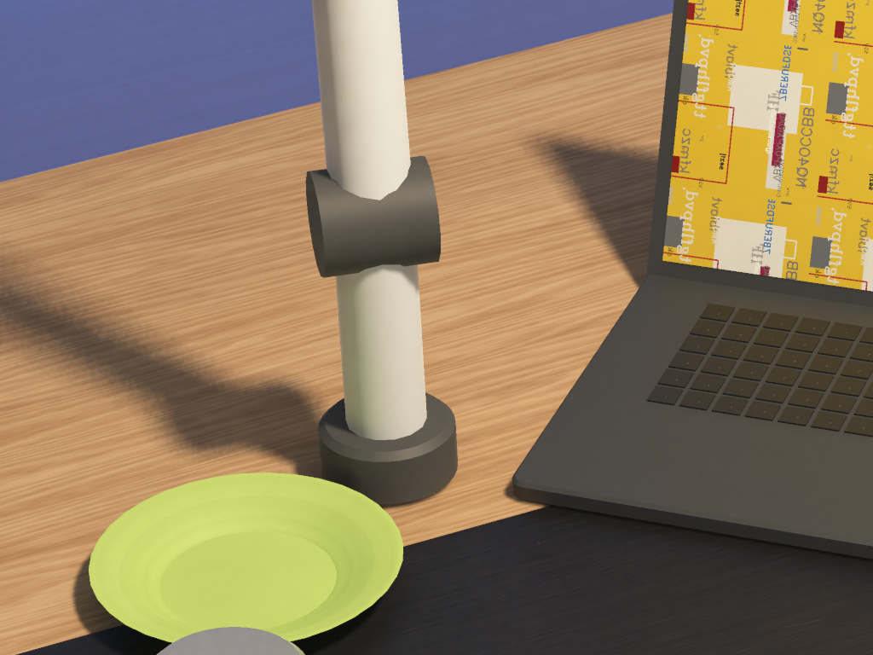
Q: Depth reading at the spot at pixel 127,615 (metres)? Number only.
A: 2.09
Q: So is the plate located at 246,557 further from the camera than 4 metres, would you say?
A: Nope
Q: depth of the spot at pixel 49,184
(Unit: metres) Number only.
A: 2.54
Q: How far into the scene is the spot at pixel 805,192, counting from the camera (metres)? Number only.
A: 2.34
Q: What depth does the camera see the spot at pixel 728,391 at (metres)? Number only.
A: 2.26
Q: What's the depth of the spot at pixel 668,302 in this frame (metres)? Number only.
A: 2.35
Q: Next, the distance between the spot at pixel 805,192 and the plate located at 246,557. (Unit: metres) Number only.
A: 0.41
